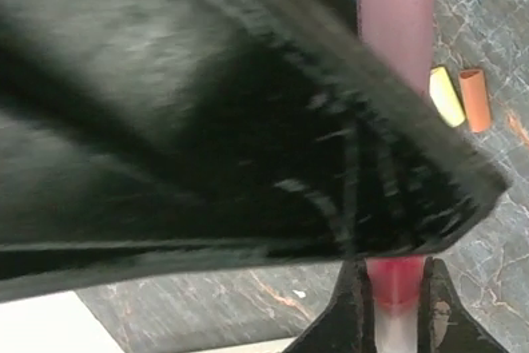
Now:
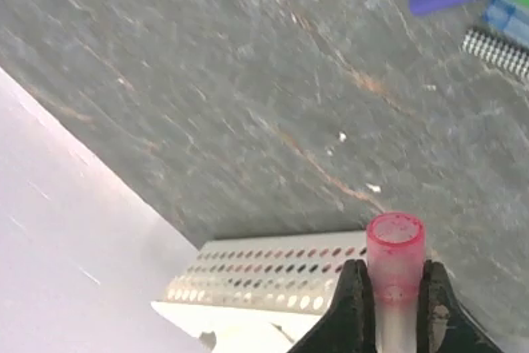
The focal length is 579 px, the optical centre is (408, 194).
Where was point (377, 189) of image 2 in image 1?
[302, 294]
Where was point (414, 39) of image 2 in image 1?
hidden
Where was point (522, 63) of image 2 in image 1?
hidden
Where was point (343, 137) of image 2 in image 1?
hidden
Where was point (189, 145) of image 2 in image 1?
hidden
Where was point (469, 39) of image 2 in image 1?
hidden
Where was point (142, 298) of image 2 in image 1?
out of view
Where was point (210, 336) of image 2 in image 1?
out of view
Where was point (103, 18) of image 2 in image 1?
hidden
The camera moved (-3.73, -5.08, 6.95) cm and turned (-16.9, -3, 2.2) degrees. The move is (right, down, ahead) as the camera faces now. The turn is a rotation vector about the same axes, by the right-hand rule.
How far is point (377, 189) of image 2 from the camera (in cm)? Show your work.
Same point in image 1: (302, 294)
Lens distortion: small
Corrected for the turn = (302, 294) rotated by (16.9, 3, -2.2) degrees = (335, 125)
Disparity in y = 125 − 189 = -64 px
Pixels from centre = 125 − 194 = -69 px
Depth = (focal length × move down − pixels from centre × move ahead) / disparity = (579 × (-5.08) − (-69) × 6.95) / (-64) = (-2941.32 − (-479.55)) / (-64) = -2461.77 / (-64) = 38.5 cm
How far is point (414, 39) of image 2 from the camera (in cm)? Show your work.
Same point in image 1: hidden, so can't triangulate
Depth ≈ 27.5 cm
